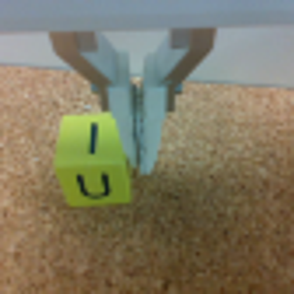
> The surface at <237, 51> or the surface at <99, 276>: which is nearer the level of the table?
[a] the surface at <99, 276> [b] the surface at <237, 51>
a
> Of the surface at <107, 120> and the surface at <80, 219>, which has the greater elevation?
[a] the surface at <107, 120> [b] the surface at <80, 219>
a
